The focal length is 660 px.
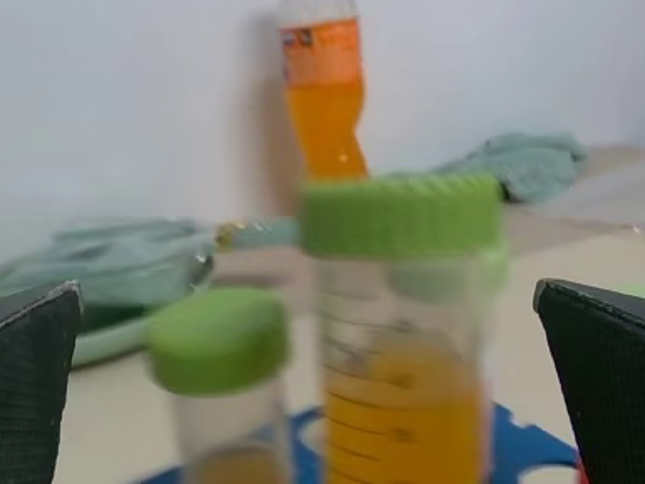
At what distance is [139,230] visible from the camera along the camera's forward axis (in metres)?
0.47

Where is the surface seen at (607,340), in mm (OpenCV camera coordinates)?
(35, 12, 86)

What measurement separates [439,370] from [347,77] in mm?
427

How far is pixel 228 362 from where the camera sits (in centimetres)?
13.9

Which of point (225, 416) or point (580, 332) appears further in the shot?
point (225, 416)

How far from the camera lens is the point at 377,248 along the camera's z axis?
10.4cm

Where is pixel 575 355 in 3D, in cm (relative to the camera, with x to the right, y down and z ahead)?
(3.4, 1.6, 9.4)

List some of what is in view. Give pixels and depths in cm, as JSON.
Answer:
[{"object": "yellow tube", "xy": [402, 478], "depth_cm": 11.3}]

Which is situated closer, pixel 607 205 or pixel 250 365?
pixel 250 365

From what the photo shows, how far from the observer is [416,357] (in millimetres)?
107

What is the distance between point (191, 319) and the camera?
0.15 meters

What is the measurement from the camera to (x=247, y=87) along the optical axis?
564mm

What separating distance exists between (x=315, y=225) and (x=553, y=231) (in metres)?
0.47

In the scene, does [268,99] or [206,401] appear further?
[268,99]

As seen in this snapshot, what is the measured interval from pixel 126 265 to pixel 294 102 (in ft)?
0.66

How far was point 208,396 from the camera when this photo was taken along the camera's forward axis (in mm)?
140

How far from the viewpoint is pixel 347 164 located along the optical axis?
533 mm

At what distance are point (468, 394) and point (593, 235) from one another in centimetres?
44.9
